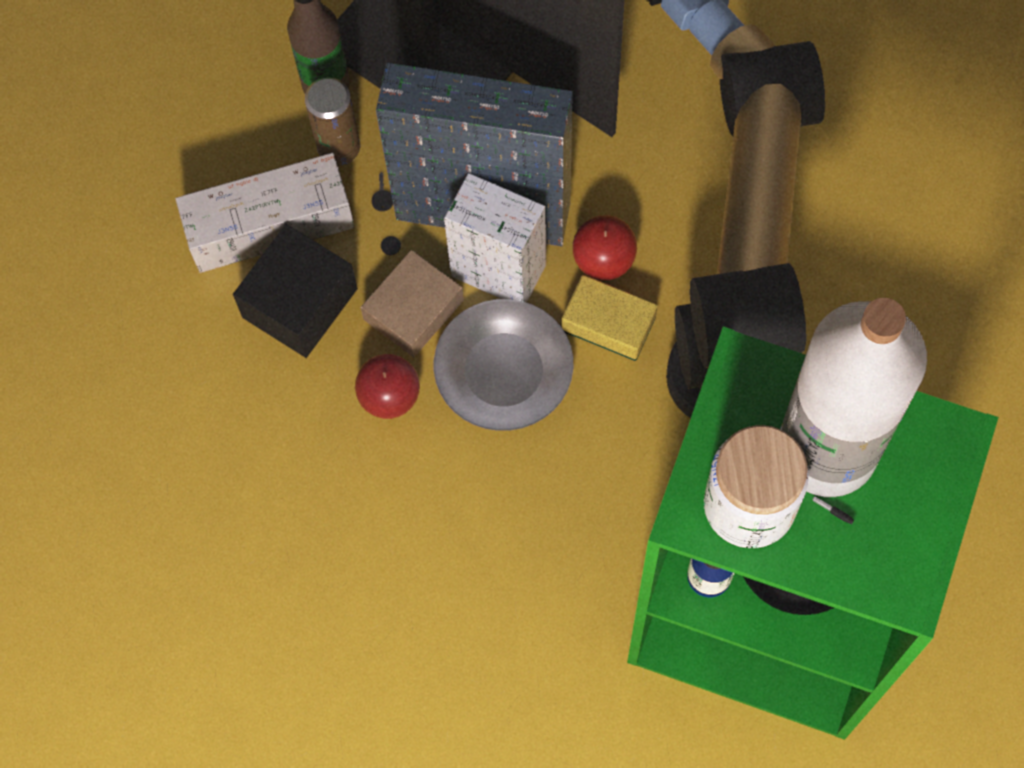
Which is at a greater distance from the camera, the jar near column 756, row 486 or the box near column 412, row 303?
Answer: the box
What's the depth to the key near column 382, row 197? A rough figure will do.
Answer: 8 ft
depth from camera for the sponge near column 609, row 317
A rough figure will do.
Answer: 7 ft
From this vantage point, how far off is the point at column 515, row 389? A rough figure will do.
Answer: 7 ft
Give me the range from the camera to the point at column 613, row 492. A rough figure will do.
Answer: 7 ft
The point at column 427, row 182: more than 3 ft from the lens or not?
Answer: yes
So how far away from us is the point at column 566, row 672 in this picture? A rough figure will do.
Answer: 7 ft
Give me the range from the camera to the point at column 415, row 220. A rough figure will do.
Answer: 8 ft
